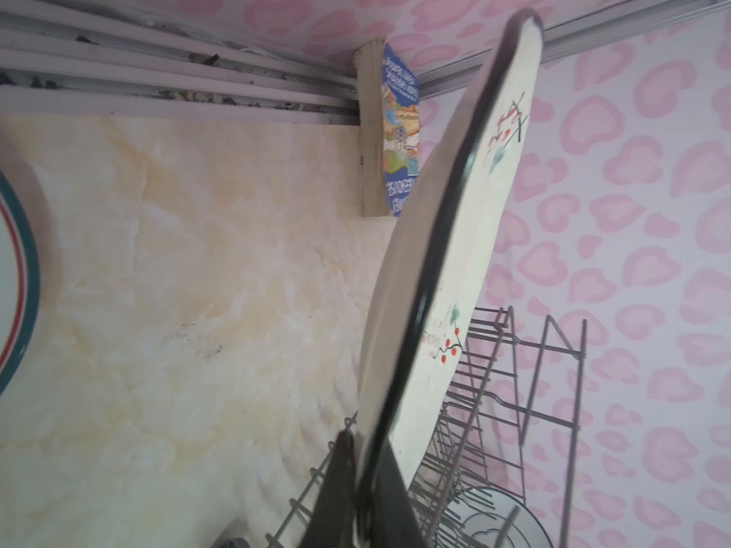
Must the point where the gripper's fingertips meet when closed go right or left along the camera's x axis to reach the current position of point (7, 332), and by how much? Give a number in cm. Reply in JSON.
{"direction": "left", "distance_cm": 17.1}

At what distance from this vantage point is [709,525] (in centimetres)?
51.1

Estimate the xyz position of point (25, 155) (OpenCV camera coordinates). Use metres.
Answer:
(-0.183, -0.060, 0.161)

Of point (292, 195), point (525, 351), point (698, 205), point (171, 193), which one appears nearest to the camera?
point (171, 193)

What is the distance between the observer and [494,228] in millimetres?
139

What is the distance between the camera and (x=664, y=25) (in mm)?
370

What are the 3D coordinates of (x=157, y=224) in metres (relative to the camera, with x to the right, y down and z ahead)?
(-0.146, -0.033, 0.213)

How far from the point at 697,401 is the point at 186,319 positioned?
2.280 feet

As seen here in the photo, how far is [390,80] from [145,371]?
396mm

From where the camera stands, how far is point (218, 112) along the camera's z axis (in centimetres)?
25.7

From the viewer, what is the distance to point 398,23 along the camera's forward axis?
34.1 centimetres

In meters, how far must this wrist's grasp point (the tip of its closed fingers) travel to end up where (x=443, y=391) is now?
0.069

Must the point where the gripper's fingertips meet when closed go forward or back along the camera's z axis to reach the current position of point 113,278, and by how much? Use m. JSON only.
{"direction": "forward", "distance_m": 0.100}

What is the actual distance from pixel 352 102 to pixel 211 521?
451 mm

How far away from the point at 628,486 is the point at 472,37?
744 millimetres

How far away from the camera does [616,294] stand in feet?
1.585

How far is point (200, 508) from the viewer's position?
0.245 meters

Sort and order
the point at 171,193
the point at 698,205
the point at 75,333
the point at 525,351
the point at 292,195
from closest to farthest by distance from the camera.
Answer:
the point at 75,333
the point at 171,193
the point at 292,195
the point at 698,205
the point at 525,351

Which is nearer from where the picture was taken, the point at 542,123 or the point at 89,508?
the point at 89,508

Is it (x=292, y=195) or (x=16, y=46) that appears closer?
(x=16, y=46)

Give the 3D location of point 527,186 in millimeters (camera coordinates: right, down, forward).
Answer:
(262, -134, 504)

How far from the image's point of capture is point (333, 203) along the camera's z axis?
1.188ft

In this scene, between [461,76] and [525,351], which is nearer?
[461,76]

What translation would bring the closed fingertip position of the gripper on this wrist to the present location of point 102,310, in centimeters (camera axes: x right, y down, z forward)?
(-16.4, -2.9, 9.6)

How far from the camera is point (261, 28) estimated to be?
302 mm

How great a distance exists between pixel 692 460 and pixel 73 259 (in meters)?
0.814

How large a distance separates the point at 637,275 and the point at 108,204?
2.062 feet
